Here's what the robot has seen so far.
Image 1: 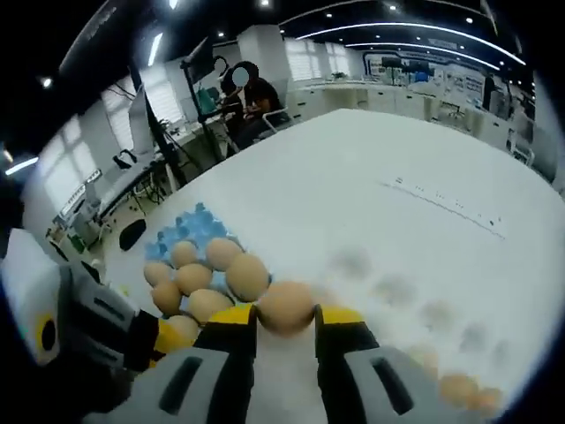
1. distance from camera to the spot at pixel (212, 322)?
approximately 74 mm
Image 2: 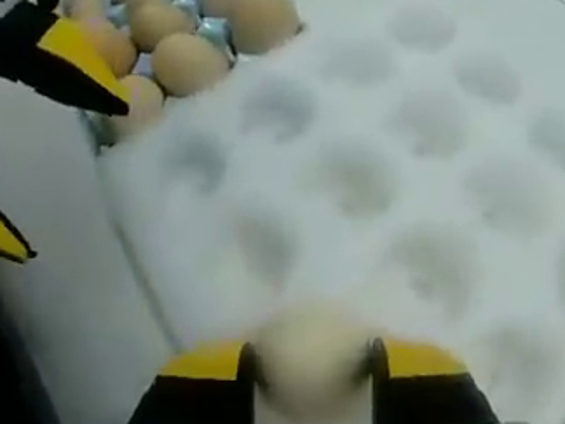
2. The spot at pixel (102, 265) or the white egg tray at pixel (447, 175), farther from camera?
the spot at pixel (102, 265)
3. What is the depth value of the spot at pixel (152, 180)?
approximately 173 mm
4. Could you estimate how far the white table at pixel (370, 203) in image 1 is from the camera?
approximately 272 mm
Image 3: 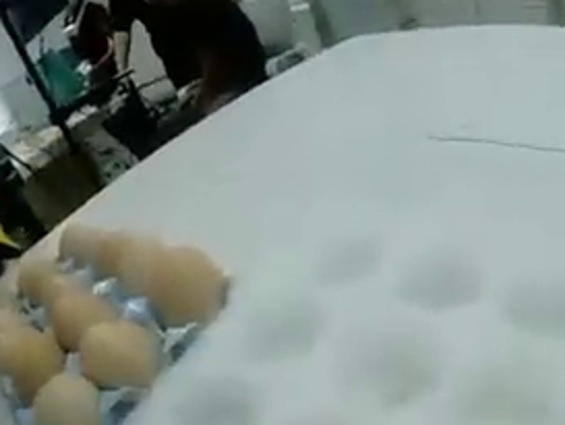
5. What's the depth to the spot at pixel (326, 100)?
approximately 613 mm
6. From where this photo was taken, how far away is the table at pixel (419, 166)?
approximately 353 mm
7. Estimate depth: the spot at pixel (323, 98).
approximately 623 mm
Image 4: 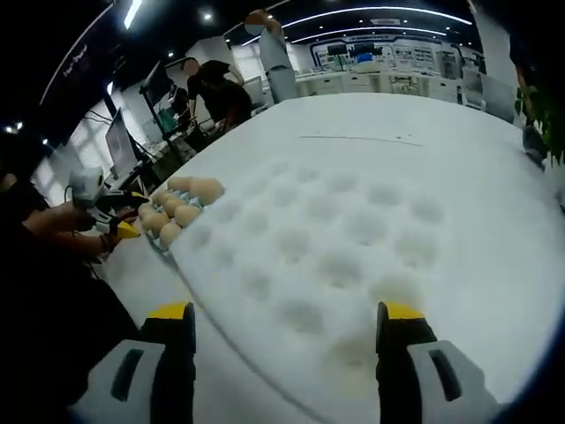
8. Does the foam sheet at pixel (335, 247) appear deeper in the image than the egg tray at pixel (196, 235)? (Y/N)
N
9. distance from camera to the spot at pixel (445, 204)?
approximately 148 mm
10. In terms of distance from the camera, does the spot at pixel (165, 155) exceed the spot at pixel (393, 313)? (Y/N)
Y
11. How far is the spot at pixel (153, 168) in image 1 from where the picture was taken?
approximately 436 mm
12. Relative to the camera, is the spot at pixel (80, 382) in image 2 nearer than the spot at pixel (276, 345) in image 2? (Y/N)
N
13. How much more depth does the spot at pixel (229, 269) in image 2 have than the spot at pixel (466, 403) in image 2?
approximately 82 mm
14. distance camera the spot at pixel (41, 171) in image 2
approximately 236 mm
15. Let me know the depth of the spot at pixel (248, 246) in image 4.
approximately 187 mm
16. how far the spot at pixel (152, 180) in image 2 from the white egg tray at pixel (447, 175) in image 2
approximately 139 mm
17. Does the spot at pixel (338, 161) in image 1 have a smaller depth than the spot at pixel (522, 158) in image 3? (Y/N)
N
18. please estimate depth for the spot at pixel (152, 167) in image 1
approximately 426 mm
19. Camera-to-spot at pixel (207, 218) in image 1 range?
approximately 288 mm
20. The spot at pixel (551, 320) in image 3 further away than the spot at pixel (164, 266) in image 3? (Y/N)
N
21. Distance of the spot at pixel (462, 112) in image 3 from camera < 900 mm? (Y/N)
Y
